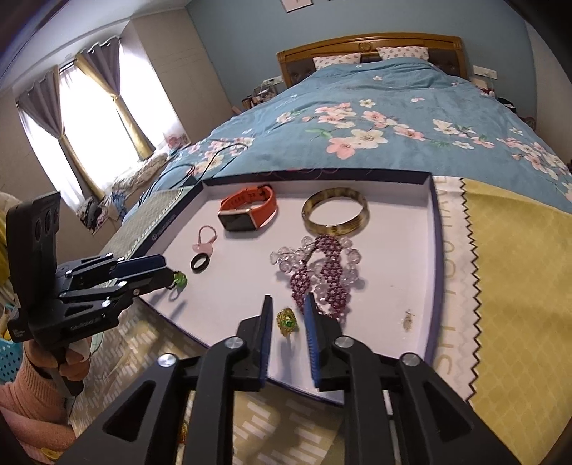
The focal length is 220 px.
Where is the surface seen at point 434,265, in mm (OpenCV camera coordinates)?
(95, 11, 118)

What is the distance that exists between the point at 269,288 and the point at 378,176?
0.459 feet

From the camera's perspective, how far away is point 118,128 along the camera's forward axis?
1.600 metres

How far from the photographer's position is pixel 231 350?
0.072 meters

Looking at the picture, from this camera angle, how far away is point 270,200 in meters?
0.217

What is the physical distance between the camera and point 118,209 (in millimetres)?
1578

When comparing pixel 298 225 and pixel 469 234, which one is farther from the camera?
pixel 298 225

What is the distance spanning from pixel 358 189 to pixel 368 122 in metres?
0.431

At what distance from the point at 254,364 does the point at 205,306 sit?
0.120 meters

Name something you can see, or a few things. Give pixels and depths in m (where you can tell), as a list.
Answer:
- yellow cloth (518, 286)
- green stone (287, 322): 0.133 m

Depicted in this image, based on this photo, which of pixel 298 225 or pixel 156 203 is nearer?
pixel 298 225

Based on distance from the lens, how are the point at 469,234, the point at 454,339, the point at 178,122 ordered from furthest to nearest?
the point at 178,122, the point at 469,234, the point at 454,339

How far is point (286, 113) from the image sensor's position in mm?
757

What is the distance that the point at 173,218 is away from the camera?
0.876ft

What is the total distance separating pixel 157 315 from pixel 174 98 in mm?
2539

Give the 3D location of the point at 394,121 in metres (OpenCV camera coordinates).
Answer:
(0.324, -0.382, 0.525)

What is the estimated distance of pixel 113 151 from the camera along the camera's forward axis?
1.642 m

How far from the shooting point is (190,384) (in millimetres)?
63
